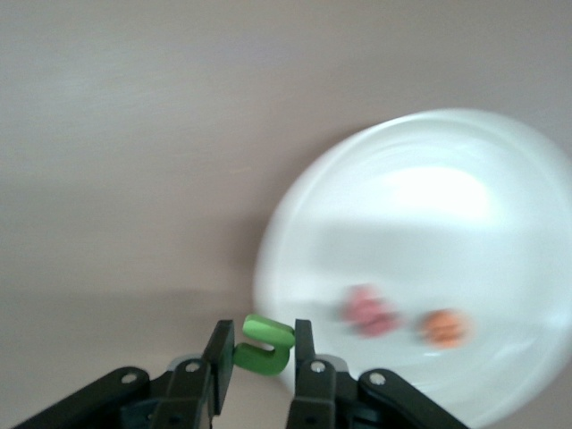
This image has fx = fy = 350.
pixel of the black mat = Not visible
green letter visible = 1
